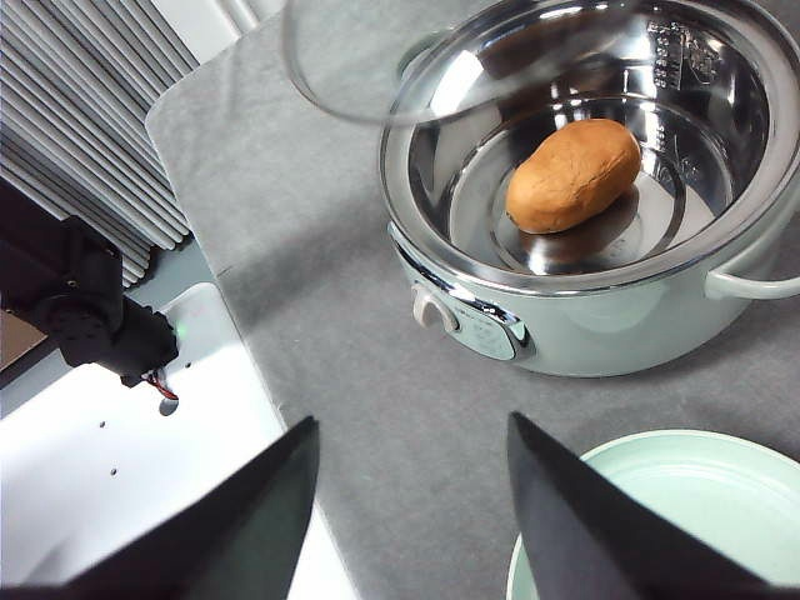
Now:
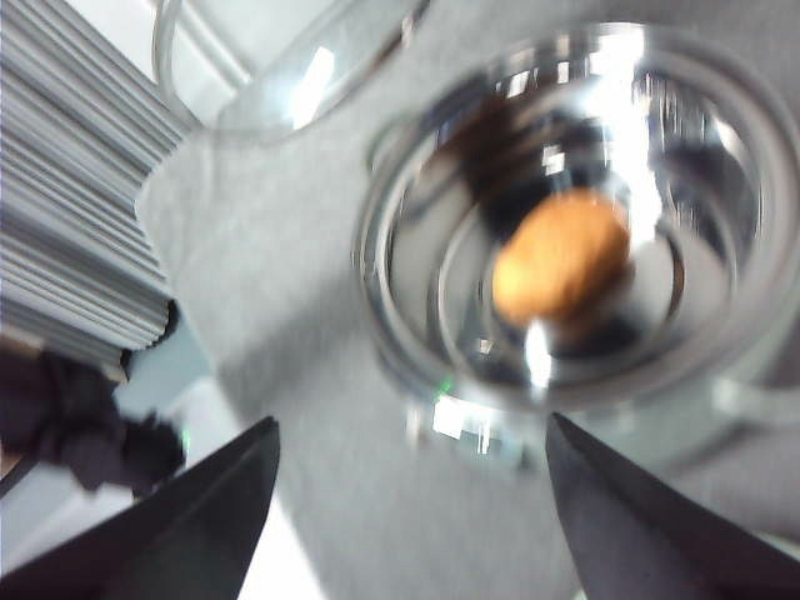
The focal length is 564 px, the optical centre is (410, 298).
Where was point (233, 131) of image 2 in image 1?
[252, 59]
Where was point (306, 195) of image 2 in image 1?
[323, 122]
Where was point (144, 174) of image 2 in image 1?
[143, 112]
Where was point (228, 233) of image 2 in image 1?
[240, 150]
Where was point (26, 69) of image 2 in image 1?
out of view
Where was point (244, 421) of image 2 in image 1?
[241, 322]
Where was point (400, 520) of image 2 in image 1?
[388, 415]
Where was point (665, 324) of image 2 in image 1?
[660, 247]
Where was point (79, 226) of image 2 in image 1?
[69, 155]
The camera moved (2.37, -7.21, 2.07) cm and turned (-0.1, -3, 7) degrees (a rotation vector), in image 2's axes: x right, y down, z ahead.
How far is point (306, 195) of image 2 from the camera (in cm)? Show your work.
In image 1: (323, 122)
Lens distortion: small
Corrected for the turn = (323, 122) rotated by (0.1, 3, -7) degrees = (332, 132)
Disparity in y = 132 - 195 = -63 px
Pixels from centre = 132 - 298 = -166 px
Depth = (focal length · move down - pixels from centre · move ahead) / disparity = (564 · (-7.21) - (-166) · 2.07) / (-63) = (-4066.44 - (-343.62)) / (-63) = -3722.82 / (-63) = 59.1 cm
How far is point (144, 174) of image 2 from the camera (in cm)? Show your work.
In image 1: (143, 112)
Lens distortion: small
Corrected for the turn = (143, 112) rotated by (0.1, 3, -7) degrees = (158, 147)
Disparity in y = 147 - 174 = -27 px
Pixels from centre = 147 - 298 = -151 px
Depth = (focal length · move down - pixels from centre · move ahead) / disparity = (564 · (-7.21) - (-151) · 2.07) / (-27) = (-4066.44 - (-312.57)) / (-27) = -3753.87 / (-27) = 139.0 cm
